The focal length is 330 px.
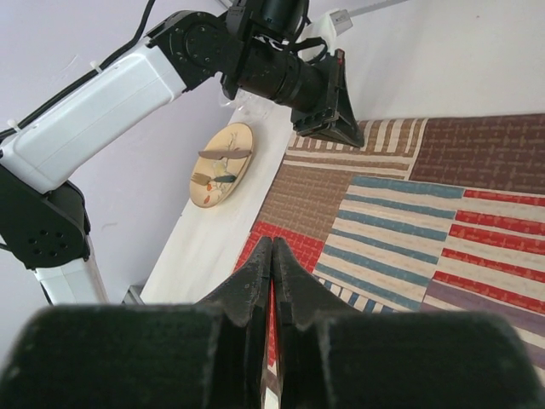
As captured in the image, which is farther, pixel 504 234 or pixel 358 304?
pixel 358 304

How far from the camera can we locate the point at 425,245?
357mm

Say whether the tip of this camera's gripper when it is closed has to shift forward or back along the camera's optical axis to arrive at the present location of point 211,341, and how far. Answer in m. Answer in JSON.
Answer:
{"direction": "back", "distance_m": 0.117}

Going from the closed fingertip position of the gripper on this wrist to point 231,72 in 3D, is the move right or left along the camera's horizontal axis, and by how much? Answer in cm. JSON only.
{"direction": "left", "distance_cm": 4.3}

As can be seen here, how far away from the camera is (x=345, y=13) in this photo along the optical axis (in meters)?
0.429

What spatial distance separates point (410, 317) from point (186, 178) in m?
0.844

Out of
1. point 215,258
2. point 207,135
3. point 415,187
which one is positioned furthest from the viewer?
point 207,135

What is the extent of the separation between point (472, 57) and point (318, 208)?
275 millimetres

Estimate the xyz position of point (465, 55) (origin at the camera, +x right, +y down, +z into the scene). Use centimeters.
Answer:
(24.4, -19.0, 42.2)

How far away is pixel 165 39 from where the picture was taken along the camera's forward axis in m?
0.306

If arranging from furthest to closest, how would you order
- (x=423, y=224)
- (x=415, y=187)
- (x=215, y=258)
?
(x=215, y=258) → (x=415, y=187) → (x=423, y=224)

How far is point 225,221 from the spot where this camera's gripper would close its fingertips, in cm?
50.6

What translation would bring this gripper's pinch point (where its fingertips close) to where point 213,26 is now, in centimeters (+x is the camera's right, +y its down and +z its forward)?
(-5.8, -18.8, 16.8)

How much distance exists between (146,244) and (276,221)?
0.434 meters

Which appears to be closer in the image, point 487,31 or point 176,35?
point 176,35

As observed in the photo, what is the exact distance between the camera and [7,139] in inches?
12.55

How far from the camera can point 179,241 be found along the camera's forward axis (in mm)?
740

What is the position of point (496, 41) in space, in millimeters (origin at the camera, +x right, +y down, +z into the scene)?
(268, -198, 399)

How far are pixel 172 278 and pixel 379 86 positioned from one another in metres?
0.538

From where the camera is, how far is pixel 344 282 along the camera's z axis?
0.409 m

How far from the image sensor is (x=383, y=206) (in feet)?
1.354

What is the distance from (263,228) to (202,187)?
0.801 feet

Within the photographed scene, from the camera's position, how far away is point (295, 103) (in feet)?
1.340

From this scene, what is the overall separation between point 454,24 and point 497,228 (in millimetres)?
308

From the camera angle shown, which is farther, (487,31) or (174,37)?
(487,31)

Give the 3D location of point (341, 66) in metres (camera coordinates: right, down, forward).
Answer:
(0.084, -0.172, 0.415)

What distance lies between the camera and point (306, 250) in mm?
473
